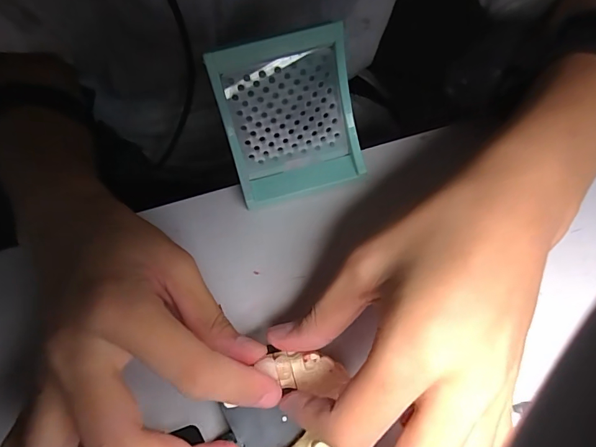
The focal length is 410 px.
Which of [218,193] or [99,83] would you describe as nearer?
[218,193]

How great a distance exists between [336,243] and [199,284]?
86 millimetres

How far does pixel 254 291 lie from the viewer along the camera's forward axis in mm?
241

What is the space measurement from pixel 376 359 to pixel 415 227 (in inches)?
2.18

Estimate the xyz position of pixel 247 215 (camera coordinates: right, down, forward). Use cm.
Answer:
(-3.1, -0.5, 25.7)

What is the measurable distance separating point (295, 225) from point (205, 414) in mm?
116

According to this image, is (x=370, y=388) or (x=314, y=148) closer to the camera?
(x=370, y=388)

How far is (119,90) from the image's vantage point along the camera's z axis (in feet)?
1.442

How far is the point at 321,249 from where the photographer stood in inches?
9.80

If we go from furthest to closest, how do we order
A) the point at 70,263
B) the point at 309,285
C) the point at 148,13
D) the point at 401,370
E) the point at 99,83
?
the point at 99,83, the point at 148,13, the point at 309,285, the point at 70,263, the point at 401,370

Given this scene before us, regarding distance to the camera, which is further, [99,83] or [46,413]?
[99,83]

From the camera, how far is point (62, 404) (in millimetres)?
163

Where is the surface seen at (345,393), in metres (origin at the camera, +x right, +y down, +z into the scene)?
(0.018, 0.063, 0.153)

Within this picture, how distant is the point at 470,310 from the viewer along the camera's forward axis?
0.150m

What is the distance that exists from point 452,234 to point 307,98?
4.90 inches

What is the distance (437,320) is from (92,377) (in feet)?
0.427

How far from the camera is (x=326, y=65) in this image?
235 mm

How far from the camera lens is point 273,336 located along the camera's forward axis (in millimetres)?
203

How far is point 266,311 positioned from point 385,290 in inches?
3.54

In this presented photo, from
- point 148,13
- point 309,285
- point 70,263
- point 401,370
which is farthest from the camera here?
point 148,13

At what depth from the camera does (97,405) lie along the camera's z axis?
15.2cm

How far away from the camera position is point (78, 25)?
1.235ft

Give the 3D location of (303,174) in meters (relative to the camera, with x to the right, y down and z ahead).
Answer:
(0.003, -0.031, 0.260)
